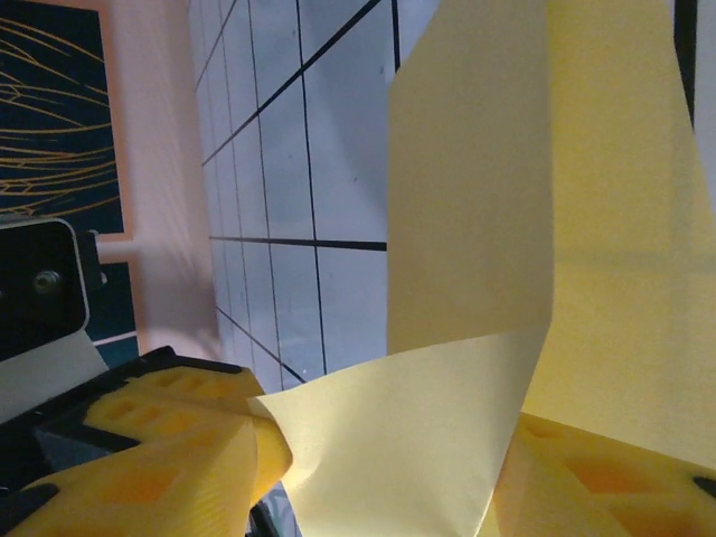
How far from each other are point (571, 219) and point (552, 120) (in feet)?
0.084

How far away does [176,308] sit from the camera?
0.683m

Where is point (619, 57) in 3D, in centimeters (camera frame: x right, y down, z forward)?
(5.7, -4.7, 9.5)

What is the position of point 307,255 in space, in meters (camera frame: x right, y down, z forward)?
(-0.032, -0.011, 0.282)

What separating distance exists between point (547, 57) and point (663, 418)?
0.291 feet

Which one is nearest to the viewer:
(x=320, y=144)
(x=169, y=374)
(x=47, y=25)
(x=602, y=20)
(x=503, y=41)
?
(x=602, y=20)

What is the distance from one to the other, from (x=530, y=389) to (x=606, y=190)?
6.0 cm

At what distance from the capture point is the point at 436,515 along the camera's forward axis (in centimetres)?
10.1

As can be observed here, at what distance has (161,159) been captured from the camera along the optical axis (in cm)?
65.9

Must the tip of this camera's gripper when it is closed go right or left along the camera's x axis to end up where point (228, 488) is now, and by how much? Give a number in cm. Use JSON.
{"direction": "left", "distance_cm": 2.5}

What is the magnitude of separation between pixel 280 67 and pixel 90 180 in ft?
1.533

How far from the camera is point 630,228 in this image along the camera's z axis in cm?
9.7

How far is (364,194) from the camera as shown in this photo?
204 millimetres

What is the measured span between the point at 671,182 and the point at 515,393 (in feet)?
0.174

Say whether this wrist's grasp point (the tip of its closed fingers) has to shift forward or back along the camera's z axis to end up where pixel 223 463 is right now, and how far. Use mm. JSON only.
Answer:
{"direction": "back", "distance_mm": 18}

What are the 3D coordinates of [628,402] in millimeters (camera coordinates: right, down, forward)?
(63, 30, 102)

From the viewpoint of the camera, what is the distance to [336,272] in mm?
243

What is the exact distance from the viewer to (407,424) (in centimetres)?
9.9

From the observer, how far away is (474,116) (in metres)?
0.132

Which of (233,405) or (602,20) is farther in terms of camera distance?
(233,405)

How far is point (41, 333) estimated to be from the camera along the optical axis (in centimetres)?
14.6

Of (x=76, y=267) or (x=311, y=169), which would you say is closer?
(x=76, y=267)

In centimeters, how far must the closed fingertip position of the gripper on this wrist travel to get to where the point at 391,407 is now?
1.0

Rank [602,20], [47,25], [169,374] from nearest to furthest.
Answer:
[602,20] → [169,374] → [47,25]

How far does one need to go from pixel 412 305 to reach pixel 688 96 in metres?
0.110

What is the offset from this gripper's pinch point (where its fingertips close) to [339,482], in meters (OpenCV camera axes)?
(-0.007, 0.020, 0.021)
